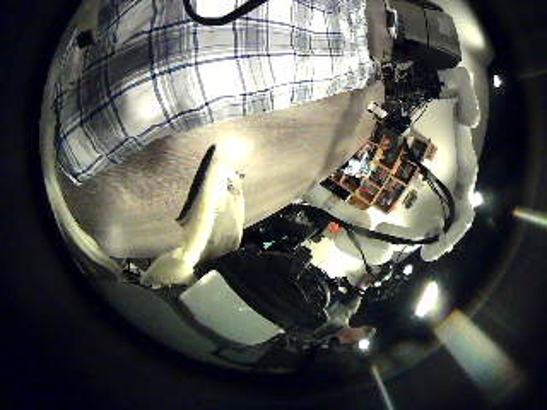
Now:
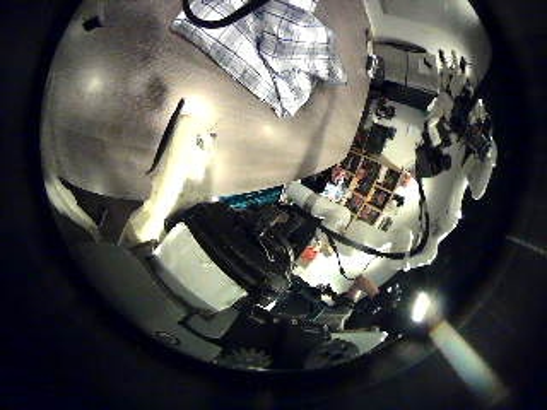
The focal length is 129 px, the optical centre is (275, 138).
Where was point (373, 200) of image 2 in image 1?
[399, 173]
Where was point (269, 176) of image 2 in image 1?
[266, 208]
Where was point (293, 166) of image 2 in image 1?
[300, 184]
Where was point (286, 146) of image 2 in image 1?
[283, 172]
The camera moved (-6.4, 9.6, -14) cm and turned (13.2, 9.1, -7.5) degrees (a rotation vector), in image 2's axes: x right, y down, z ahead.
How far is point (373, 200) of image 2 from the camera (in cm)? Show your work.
Same point in image 1: (399, 173)
Lens distortion: too large to triangulate
Depth ≈ 182.9 cm
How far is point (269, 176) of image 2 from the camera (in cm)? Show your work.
Same point in image 1: (266, 208)
Lens distortion: too large to triangulate
Depth ≈ 35.2 cm
